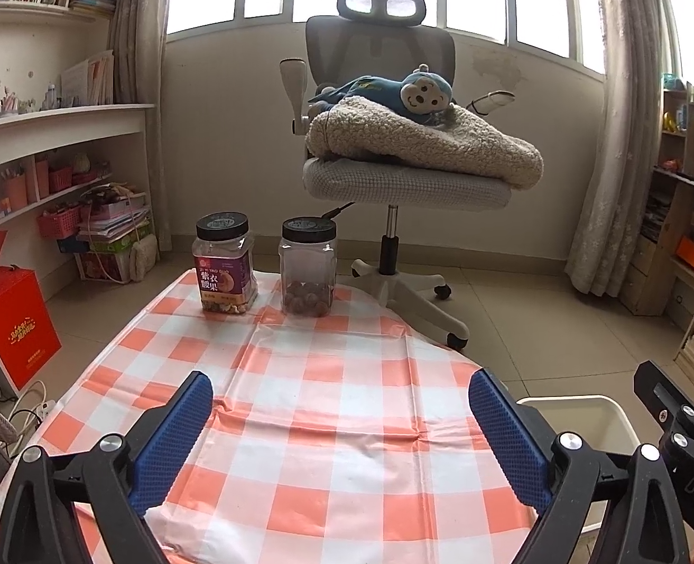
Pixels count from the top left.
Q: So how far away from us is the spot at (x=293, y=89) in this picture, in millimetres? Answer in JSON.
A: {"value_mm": 743}
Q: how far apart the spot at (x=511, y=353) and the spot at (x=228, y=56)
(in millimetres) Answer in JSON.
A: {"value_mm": 1592}
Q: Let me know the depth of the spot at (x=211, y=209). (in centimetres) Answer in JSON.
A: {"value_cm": 139.5}
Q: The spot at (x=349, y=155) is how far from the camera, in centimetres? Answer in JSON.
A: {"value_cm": 62.6}
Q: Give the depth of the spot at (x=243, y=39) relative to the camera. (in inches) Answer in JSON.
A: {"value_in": 41.9}
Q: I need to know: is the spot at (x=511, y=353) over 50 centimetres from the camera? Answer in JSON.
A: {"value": true}
